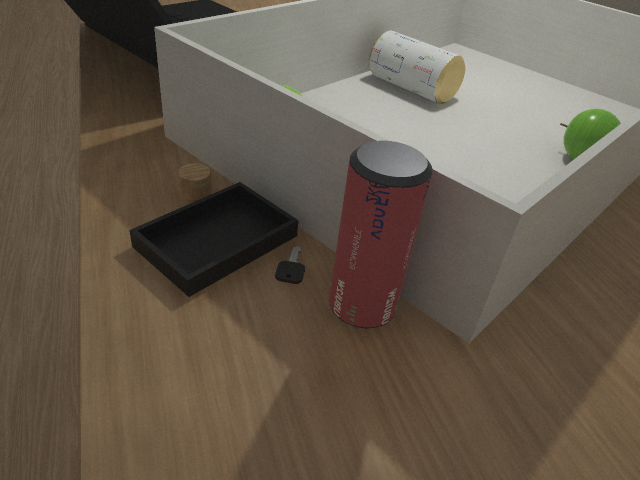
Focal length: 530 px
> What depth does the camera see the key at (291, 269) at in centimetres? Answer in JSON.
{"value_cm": 44.1}
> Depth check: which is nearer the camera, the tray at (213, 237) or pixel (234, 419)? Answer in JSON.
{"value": "pixel (234, 419)"}
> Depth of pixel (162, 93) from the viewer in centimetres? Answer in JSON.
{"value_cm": 56.5}
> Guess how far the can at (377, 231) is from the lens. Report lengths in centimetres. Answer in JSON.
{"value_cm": 34.0}
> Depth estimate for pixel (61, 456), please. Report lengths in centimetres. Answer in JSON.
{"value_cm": 96.6}
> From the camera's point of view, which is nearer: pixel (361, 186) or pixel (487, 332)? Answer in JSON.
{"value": "pixel (361, 186)"}
